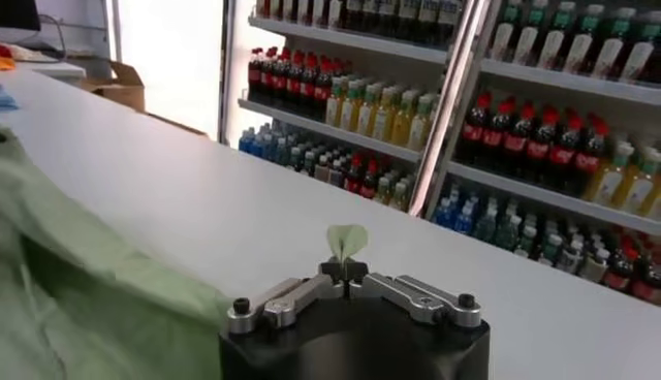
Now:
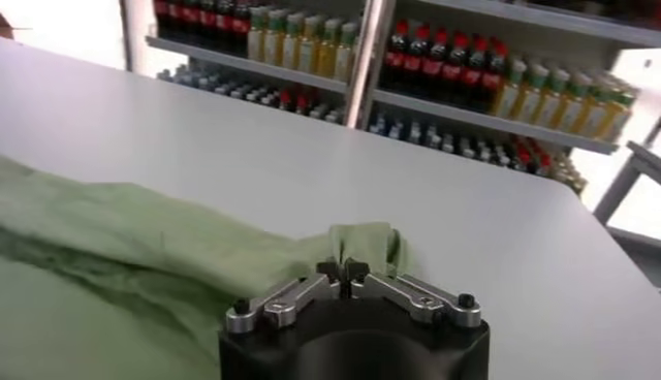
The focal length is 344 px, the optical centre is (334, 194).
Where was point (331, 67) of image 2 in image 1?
[405, 137]
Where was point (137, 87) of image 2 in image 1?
[211, 155]
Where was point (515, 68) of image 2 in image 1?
[620, 150]
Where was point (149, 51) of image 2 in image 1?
[239, 111]
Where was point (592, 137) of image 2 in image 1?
out of view
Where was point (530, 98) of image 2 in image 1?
[639, 185]
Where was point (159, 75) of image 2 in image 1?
[244, 133]
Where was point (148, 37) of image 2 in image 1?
[240, 100]
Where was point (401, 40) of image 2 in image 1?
[481, 114]
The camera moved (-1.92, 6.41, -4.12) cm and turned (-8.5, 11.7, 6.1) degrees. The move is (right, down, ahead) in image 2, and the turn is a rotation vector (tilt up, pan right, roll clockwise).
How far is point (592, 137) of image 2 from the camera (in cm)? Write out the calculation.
In image 1: out of view, so can't triangulate
Depth: about 120.7 cm
